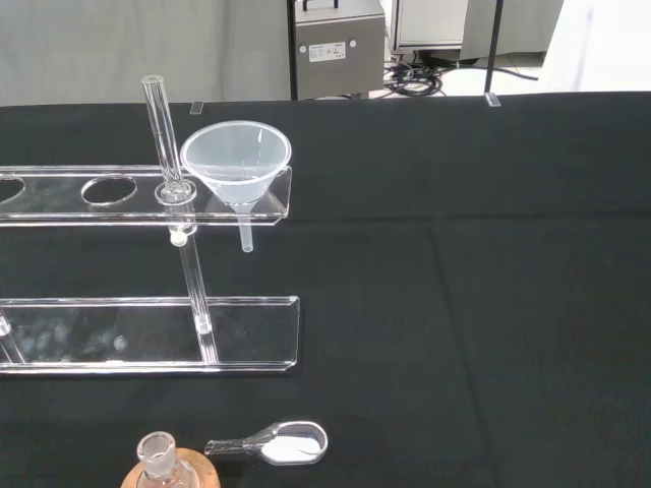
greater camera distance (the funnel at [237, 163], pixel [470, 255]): Pixel [470, 255]
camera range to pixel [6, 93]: 73.4 inches
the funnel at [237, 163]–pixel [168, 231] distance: 11.2 inches
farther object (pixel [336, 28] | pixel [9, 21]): Pixel [336, 28]
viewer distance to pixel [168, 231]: 30.9 inches
